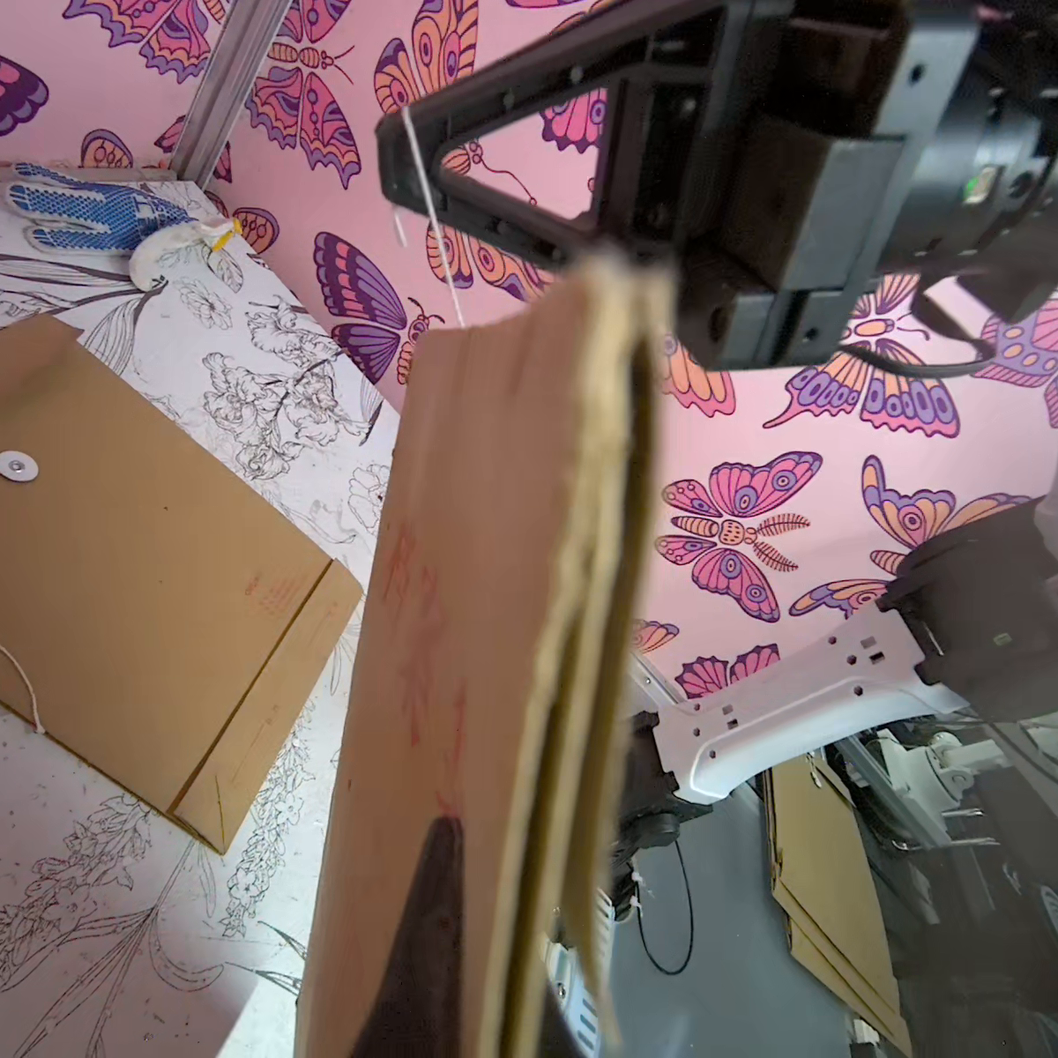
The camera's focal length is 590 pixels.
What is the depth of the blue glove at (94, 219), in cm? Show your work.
True span: about 6.8 cm
Edges: (88, 251), (103, 184)
Span in the image = sqrt((103 - 88)^2 + (251 - 184)^2) = 69 px
Distance from the camera = focal length * true span / span in the image = 590 * 6.8 / 69 = 58.1 cm
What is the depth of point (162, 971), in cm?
32.1
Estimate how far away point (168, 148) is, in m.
0.709
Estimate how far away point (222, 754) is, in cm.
39.7
